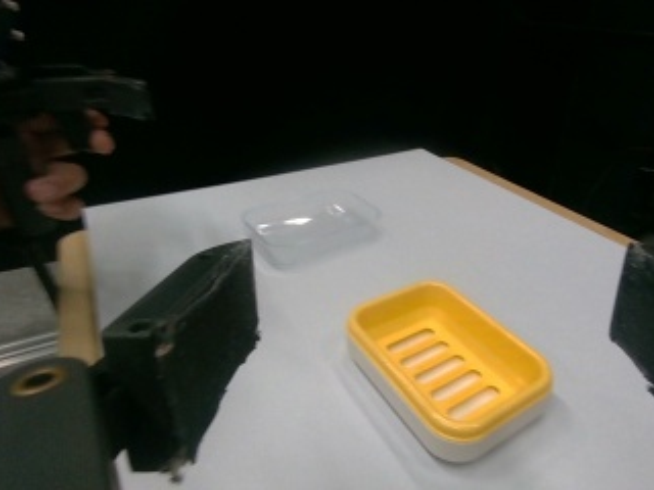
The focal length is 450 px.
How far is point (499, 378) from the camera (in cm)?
30.7
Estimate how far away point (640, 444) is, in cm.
27.8
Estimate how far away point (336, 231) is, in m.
0.49
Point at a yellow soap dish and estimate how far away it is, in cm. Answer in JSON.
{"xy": [458, 374], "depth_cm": 31.1}
